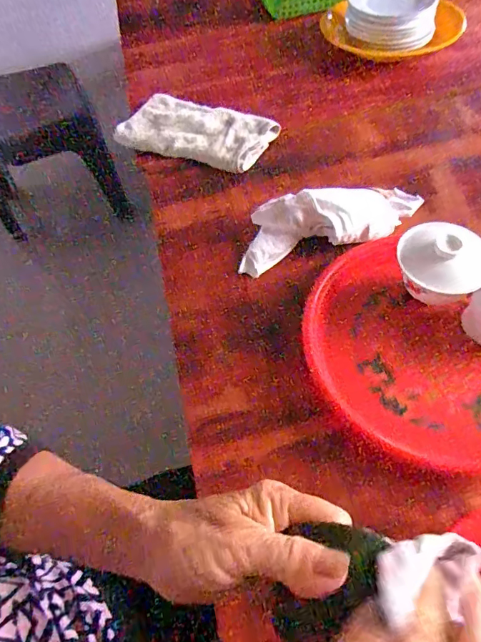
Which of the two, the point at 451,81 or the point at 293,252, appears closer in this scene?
the point at 293,252

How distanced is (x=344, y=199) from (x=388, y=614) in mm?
417

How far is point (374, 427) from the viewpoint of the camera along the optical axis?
1.336 feet

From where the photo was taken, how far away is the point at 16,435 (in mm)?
343

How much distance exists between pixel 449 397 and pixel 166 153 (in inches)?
20.01

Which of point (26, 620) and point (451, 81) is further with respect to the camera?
point (451, 81)

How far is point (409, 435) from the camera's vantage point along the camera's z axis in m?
0.400

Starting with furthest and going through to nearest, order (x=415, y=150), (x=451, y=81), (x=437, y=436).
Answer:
(x=451, y=81)
(x=415, y=150)
(x=437, y=436)

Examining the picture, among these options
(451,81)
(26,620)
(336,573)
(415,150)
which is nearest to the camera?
(336,573)

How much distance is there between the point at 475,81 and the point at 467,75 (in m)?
0.018

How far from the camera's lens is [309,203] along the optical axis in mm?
509

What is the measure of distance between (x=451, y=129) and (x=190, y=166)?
1.251 feet

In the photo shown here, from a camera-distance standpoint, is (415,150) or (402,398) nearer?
(402,398)

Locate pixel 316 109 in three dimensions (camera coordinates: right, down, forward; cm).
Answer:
(12.5, -34.7, 69.4)

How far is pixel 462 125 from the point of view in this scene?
24.36 inches

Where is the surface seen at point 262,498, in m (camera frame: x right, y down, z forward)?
(0.014, 0.095, 0.257)

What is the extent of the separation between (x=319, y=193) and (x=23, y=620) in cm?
45.4

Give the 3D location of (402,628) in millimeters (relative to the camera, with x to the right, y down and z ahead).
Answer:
(71, 130, 202)

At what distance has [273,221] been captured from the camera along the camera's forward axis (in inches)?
20.74

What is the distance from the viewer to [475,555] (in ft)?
0.732

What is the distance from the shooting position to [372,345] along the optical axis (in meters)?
0.455

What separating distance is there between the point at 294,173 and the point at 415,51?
1.132 ft

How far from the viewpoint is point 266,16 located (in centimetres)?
86.5
